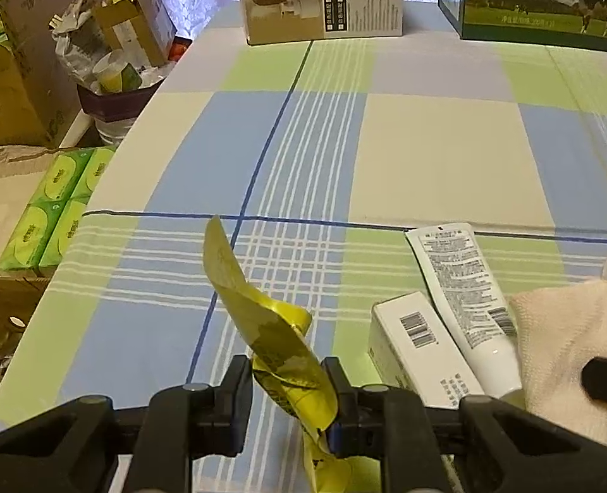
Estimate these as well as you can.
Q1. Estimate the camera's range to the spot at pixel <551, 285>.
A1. 266 mm

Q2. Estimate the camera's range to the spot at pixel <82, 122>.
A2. 1045 mm

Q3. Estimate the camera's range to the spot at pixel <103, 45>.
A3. 970 mm

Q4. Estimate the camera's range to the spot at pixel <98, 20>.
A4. 888 mm

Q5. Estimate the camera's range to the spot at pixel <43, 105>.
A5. 935 mm

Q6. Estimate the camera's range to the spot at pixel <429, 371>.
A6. 192 mm

